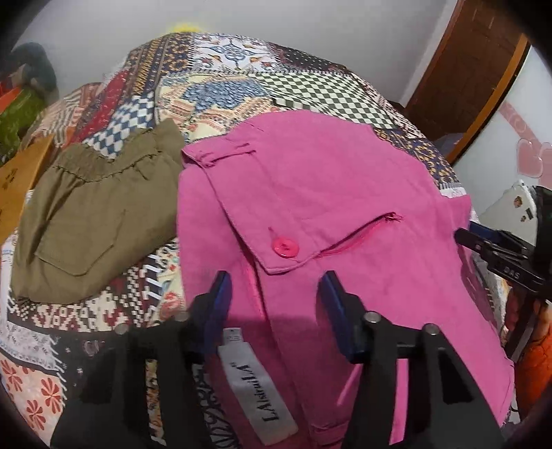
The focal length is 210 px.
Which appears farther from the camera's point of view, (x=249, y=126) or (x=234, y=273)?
(x=249, y=126)

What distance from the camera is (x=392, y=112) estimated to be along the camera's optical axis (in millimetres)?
386

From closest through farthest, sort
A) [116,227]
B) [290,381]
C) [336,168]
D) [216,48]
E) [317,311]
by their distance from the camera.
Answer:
[290,381] < [317,311] < [116,227] < [336,168] < [216,48]

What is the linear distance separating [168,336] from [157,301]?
78 millimetres

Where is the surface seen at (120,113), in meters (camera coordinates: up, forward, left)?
(0.177, 0.242, 0.255)

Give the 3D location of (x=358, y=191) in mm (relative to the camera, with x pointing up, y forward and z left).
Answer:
(28, 181, -74)

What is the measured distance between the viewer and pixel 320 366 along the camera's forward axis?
89 millimetres

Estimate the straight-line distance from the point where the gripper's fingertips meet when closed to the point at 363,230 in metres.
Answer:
0.078

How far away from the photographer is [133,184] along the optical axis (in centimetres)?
17.6

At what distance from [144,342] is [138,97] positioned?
14.37 inches

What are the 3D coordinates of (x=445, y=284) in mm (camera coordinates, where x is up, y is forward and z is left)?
(-57, 141, -153)

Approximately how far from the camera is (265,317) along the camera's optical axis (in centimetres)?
10.8

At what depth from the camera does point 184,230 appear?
0.395ft

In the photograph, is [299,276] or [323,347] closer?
[323,347]

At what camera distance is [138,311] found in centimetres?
11.9

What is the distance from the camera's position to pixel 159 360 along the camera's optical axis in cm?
5.1

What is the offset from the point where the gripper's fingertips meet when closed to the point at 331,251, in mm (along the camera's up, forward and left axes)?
(14, 14, -39)

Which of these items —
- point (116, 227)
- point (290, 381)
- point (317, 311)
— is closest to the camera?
point (290, 381)

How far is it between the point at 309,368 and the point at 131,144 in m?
0.277

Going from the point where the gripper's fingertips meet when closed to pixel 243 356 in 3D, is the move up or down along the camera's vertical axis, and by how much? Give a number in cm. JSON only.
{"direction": "down", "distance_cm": 3.2}

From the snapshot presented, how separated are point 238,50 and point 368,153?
424mm

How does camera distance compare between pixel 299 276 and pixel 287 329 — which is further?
pixel 299 276

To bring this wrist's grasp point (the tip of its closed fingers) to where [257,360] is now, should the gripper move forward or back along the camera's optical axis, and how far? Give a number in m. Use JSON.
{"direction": "back", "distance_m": 0.041}

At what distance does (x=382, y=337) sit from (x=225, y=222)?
107mm

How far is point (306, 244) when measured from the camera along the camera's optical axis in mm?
137

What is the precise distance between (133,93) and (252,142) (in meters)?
0.288

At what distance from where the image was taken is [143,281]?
129mm
